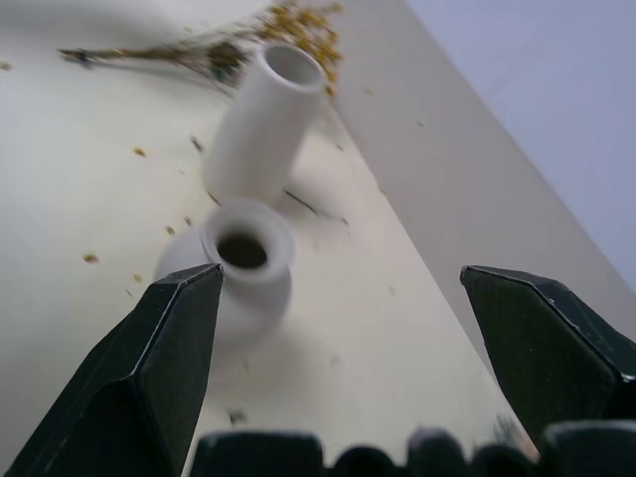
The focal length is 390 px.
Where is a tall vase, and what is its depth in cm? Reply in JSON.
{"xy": [248, 163], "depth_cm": 32.7}
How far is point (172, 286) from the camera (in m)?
0.08
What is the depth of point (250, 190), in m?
0.35
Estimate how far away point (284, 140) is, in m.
0.32
